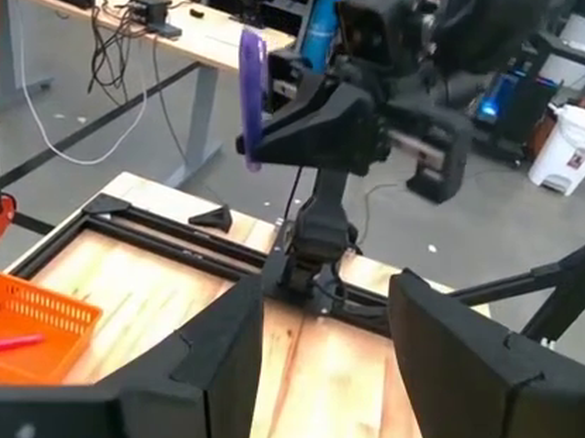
For my depth test, please say which of point (487, 354) and point (26, 51) is the farther object.
A: point (487, 354) B: point (26, 51)
B
How far away from the viewer does point (269, 314) sit?
A: 71.3 centimeters B: 112.9 centimeters
A
Need to know the nearer one: point (120, 348) or point (199, 271).
A: point (199, 271) B: point (120, 348)
B
I want to know how far point (339, 211) is from the camera.
A: 66.6 centimeters B: 97.4 centimeters
A
In the actual world, point (260, 186) is how far from point (199, 271)?
A: 76.2 centimeters B: 194.0 centimeters C: 121.6 centimeters
B
